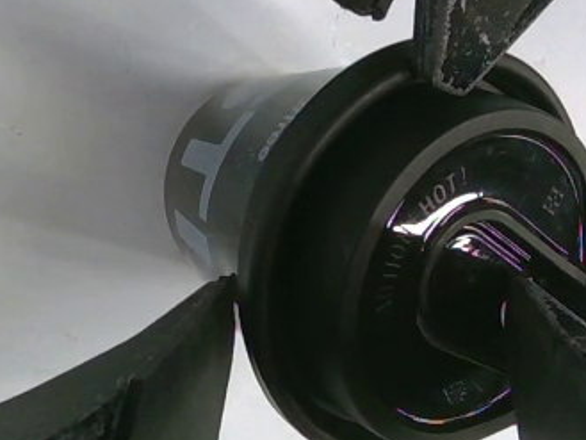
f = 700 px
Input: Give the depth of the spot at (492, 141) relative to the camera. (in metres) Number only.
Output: 0.133
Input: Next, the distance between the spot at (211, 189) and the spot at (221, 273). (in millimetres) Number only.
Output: 20
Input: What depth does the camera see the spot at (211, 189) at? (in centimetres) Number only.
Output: 16.9
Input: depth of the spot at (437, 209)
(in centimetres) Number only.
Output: 13.1
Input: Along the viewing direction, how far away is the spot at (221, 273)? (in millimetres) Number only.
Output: 171
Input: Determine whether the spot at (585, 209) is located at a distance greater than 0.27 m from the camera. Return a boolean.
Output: False
